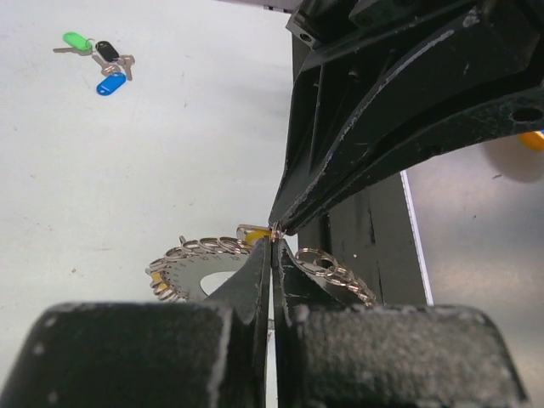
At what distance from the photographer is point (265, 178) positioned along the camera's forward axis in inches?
17.85

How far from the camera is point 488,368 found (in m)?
0.031

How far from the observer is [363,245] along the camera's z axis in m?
0.428

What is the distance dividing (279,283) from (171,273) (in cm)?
13.5

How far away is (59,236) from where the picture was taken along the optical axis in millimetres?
367

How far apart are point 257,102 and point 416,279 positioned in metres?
0.342

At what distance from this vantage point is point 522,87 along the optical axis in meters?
0.098

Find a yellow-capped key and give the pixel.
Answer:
(155, 277)

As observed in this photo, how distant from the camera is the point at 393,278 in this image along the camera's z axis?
0.413 meters

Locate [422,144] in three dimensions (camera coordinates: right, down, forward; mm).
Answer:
(56, -24, 126)

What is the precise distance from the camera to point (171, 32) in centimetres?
55.5

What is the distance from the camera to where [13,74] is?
457 mm

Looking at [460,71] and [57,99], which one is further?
[57,99]

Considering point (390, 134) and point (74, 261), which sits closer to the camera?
point (390, 134)

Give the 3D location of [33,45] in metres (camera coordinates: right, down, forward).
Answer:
(-0.358, -0.239, 0.488)

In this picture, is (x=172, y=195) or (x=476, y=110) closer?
(x=476, y=110)

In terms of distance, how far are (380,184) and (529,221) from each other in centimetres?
24.3

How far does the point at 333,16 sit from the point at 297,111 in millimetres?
45
